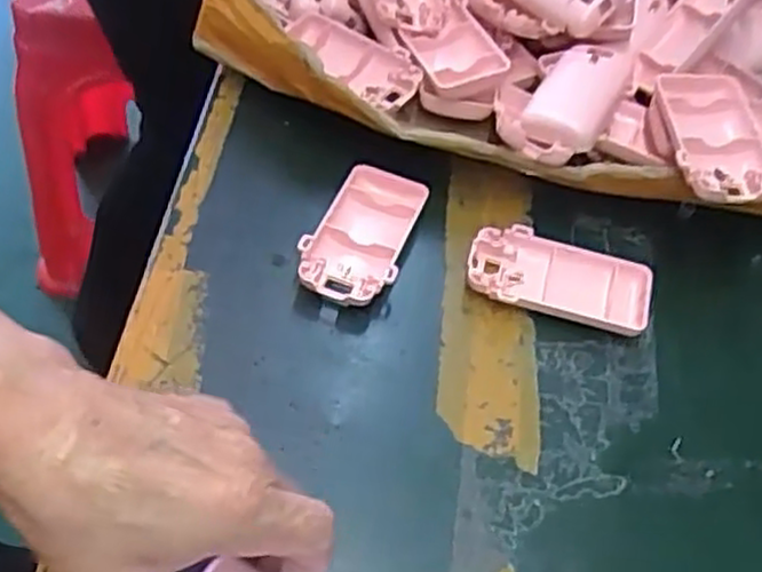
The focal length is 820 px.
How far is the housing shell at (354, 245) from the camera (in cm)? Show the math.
Opposite edges: (384, 170), (332, 302)
Physical size ≈ 7.6 cm
Size in pixels = √((384 - 332)² + (302 - 170)²) = 142 px
Depth = focal length × physical size / size in pixels = 820 × 7.6 / 142 = 43.9 cm
